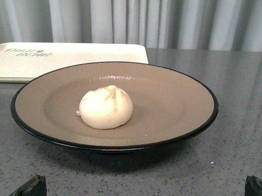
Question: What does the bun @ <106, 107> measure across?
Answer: Looks like 5.7cm.

